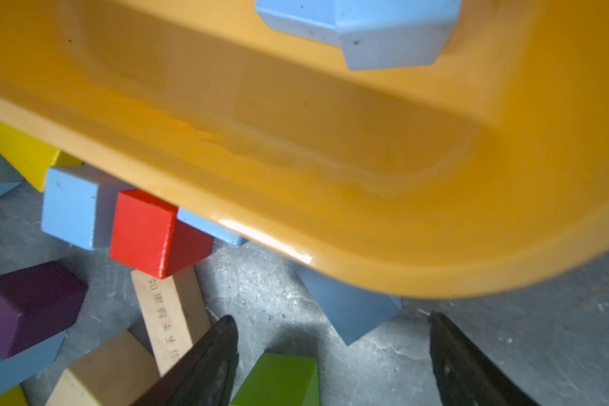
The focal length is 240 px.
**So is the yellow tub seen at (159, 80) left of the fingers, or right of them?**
left

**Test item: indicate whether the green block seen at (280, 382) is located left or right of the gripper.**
left

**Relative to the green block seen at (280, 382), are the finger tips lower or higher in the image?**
higher

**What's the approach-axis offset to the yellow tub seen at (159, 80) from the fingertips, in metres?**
0.071 metres

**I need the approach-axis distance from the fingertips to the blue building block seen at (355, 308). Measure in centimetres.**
0.7 centimetres

